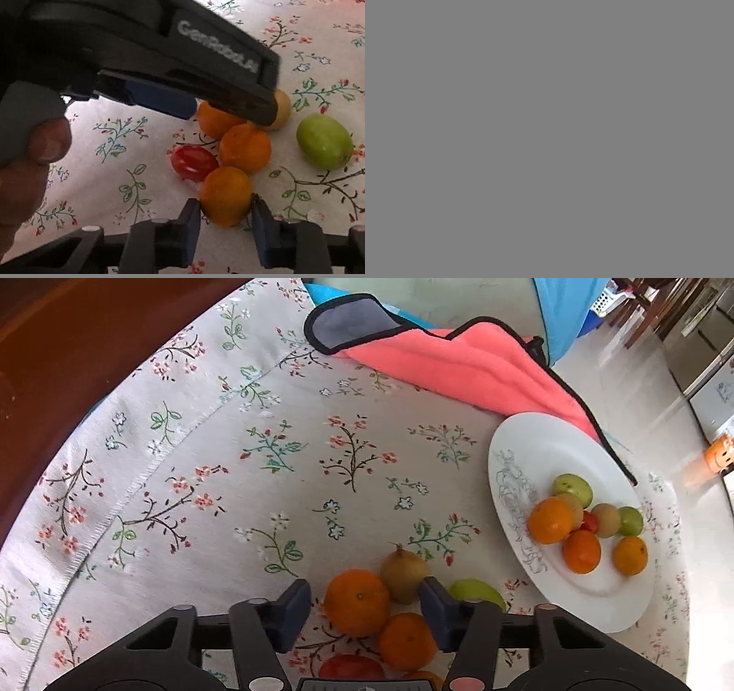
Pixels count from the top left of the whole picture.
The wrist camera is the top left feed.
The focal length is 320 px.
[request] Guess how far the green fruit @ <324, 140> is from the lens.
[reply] Somewhere near 6.4 in.
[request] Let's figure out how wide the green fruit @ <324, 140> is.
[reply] Maybe 1.1 in.
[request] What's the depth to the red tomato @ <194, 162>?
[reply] Its depth is about 7.3 in.
